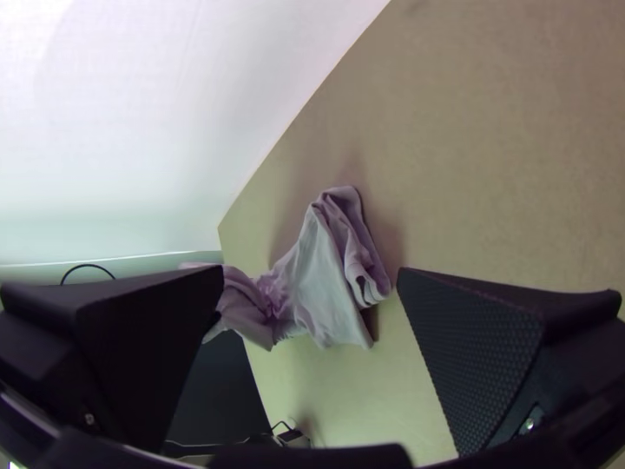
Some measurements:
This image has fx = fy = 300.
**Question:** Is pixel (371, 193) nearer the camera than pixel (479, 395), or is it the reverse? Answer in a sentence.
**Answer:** Pixel (479, 395) is closest.

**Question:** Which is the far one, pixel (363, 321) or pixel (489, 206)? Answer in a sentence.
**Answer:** It would be pixel (363, 321).

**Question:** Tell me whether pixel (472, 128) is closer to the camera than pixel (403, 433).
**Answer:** yes

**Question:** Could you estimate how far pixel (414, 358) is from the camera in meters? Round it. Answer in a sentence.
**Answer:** It's roughly 0.33 m from the lens.

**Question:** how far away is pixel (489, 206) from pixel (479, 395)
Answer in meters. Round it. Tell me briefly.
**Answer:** Around 0.22 m.

